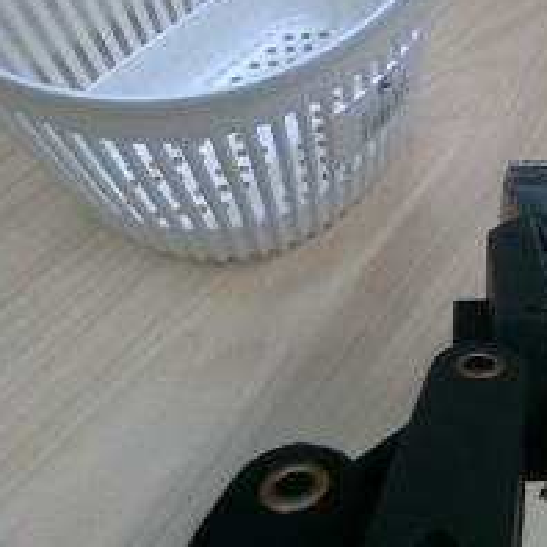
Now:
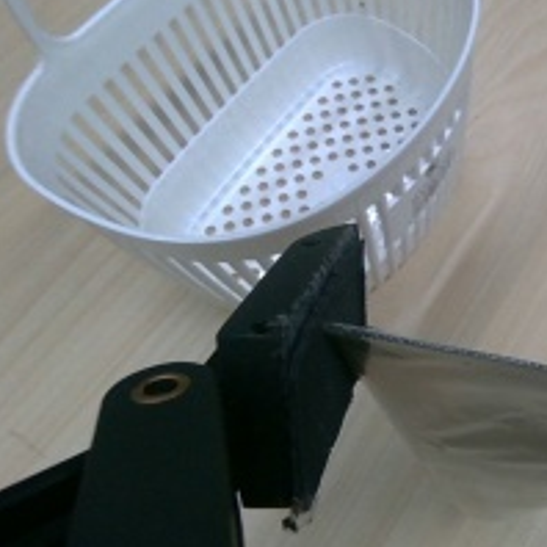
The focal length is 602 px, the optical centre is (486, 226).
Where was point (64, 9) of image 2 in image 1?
out of view
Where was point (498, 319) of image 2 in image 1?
[445, 274]
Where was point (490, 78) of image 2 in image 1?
[448, 46]
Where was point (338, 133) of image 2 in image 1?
hidden
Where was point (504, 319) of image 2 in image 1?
[451, 274]
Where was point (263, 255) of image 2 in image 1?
[188, 137]
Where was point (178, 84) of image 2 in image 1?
out of view
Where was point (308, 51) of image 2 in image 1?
out of view
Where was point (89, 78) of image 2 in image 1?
out of view
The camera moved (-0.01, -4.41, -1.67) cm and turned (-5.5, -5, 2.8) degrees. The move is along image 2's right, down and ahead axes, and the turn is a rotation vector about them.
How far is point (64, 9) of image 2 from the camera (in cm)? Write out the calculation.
In image 1: out of view, so can't triangulate
Estimated depth ≈ 32.3 cm
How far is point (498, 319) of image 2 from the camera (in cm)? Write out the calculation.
In image 1: (445, 274)
Lens distortion: small
Without the rotation = (445, 274) rotated by (5.5, 5, -2.8) degrees = (499, 217)
Shift in y = 217 - 319 = -102 px
Pixels from centre = 217 - 226 = -9 px
Depth = (focal length * move down - pixels from centre * move ahead) / shift = (602 * (-4.41) - (-9) * (-1.67)) / (-102) = (-2654.82 - 15.03) / (-102) = -2669.85 / (-102) = 26.2 cm
